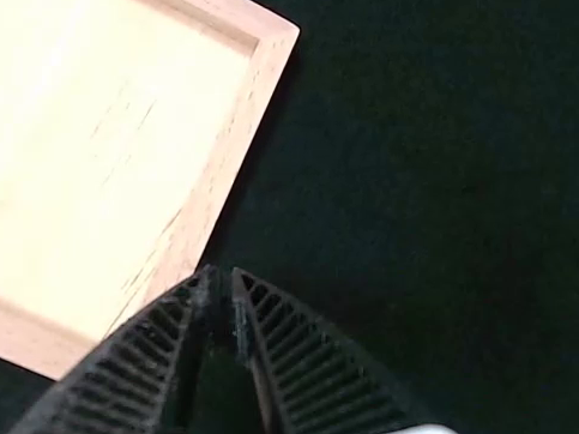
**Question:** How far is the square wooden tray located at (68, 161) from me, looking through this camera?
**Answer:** about 0.150 m

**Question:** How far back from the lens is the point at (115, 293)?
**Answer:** about 0.148 m

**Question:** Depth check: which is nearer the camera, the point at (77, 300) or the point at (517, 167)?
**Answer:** the point at (77, 300)

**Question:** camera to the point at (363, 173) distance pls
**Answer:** about 0.174 m

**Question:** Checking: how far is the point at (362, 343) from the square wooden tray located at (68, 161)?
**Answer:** about 0.101 m

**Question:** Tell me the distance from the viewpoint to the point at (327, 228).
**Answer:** about 0.168 m

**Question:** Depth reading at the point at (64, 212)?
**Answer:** about 0.148 m

